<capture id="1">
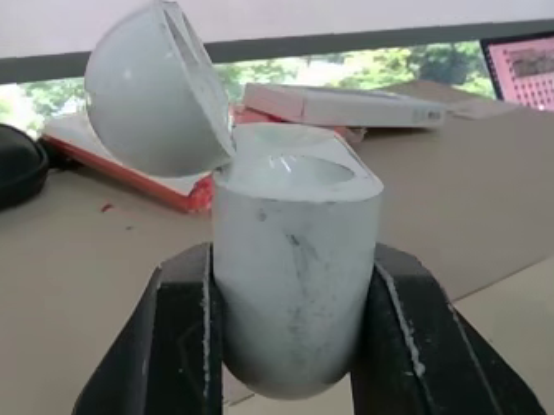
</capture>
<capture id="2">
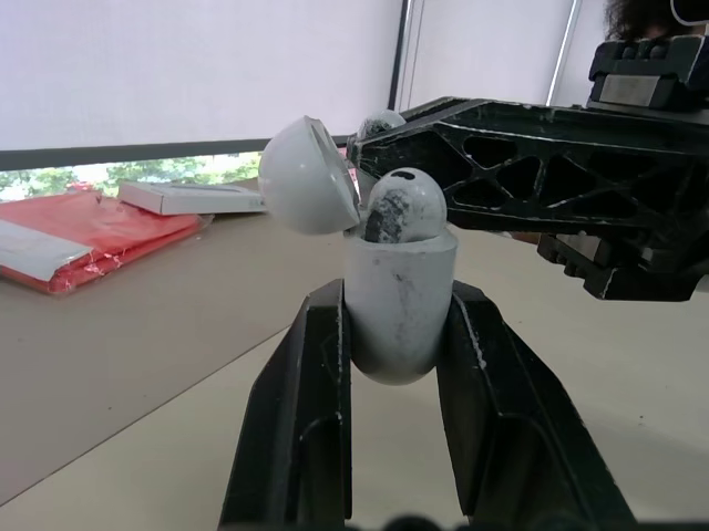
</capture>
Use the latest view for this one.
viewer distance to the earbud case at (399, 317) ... 74 mm
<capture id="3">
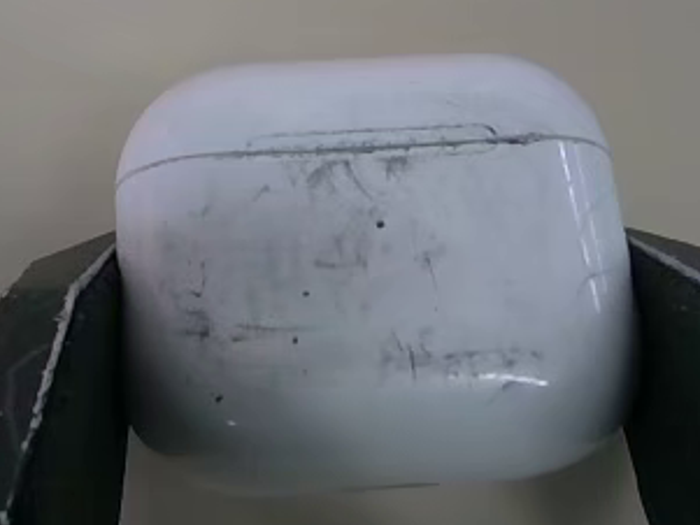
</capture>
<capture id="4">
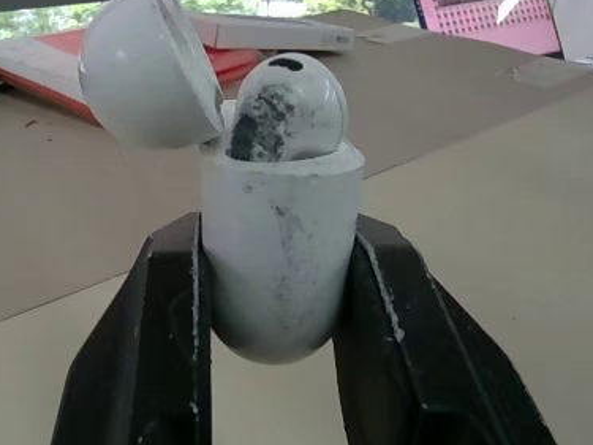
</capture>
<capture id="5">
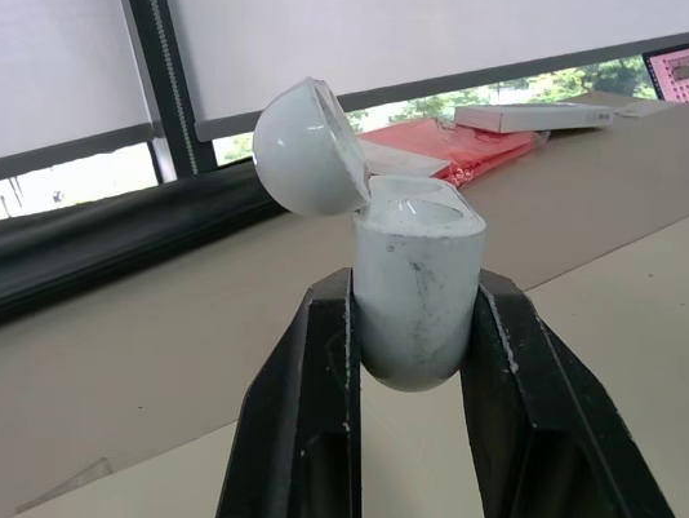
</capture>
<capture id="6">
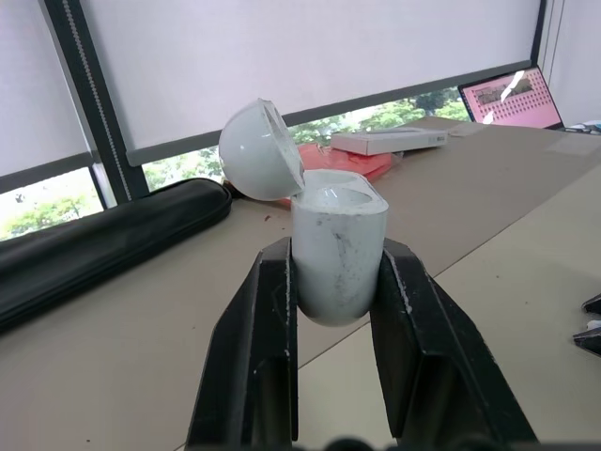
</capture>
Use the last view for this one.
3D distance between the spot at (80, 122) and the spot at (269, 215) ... 447 mm
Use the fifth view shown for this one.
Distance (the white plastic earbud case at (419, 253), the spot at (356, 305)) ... 15 mm
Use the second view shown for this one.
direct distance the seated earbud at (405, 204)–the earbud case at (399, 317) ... 19 mm
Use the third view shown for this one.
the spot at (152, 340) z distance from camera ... 82 mm
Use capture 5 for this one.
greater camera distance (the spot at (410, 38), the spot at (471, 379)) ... the spot at (410, 38)
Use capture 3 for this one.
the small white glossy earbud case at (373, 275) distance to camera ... 82 mm
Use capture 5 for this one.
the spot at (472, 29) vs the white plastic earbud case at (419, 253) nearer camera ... the white plastic earbud case at (419, 253)
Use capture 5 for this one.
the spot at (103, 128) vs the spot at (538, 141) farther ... the spot at (103, 128)
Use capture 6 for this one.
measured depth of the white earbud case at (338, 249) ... 74 mm
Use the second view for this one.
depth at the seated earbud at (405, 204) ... 71 mm
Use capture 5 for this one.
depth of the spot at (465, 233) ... 72 mm
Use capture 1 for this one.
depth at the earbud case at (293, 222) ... 73 mm
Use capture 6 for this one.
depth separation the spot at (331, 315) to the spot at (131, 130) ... 601 mm
